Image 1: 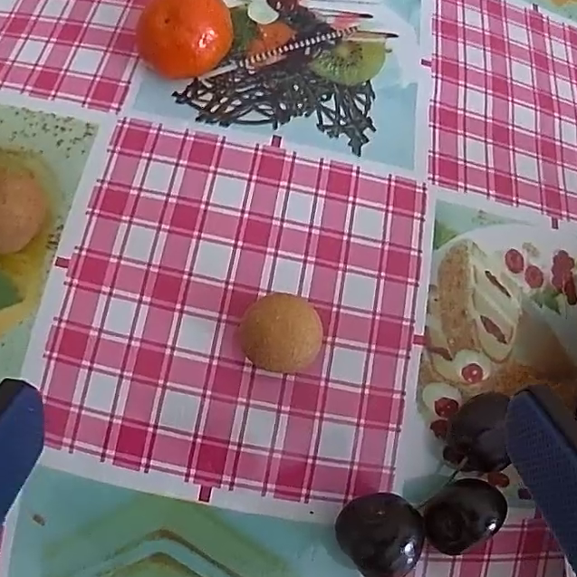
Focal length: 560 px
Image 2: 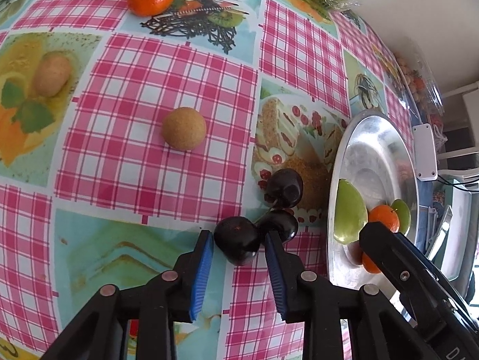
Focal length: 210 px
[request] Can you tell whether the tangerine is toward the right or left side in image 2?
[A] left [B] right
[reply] B
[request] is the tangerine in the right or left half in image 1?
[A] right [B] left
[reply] B
